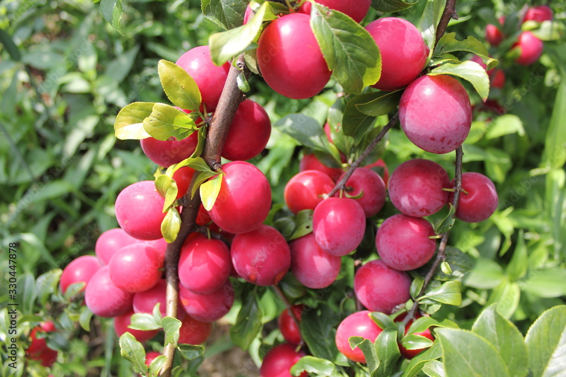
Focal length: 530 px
will need to grip the green leaf at (347, 48), how wide is it
(in m)
0.021m.
will need to grip the brown branch at (442, 239), how wide is it
(in m)
0.004m.
will need to grip the unripe plum at (292, 57), how wide is it
(in m)
0.035m.
I want the one farther from the camera, the unripe plum at (292, 57) or the brown branch at (442, 239).
The brown branch.
What length does the green leaf at (347, 48) have in m?
0.040m.
